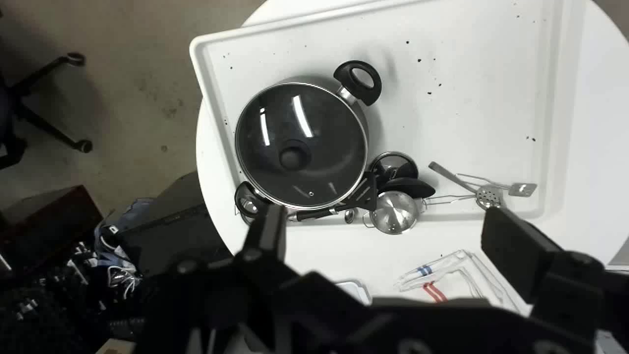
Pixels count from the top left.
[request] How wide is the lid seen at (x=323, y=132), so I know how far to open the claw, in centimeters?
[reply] 25.1 cm.
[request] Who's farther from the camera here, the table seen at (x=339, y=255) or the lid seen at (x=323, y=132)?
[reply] The table.
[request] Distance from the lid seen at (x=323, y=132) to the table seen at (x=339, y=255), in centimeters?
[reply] 36.3 cm.
